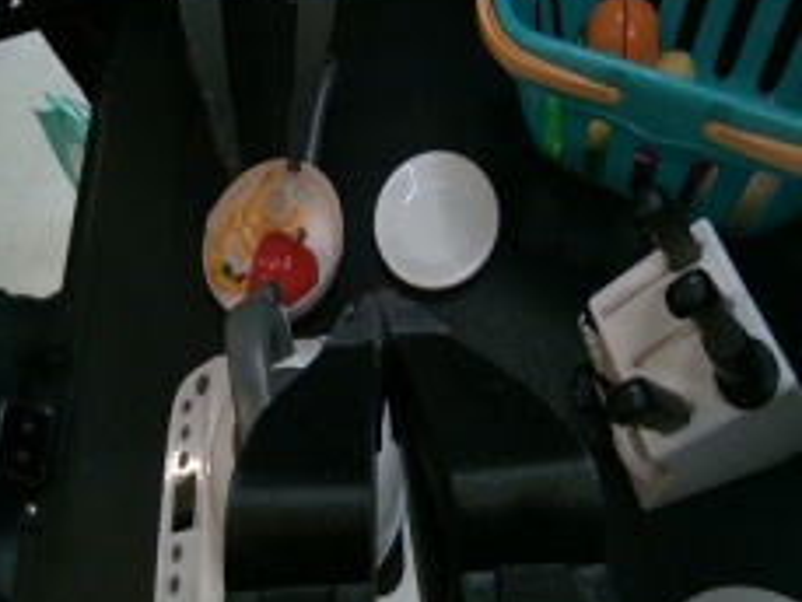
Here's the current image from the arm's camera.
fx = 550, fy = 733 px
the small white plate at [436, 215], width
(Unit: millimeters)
100
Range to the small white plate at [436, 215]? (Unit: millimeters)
461
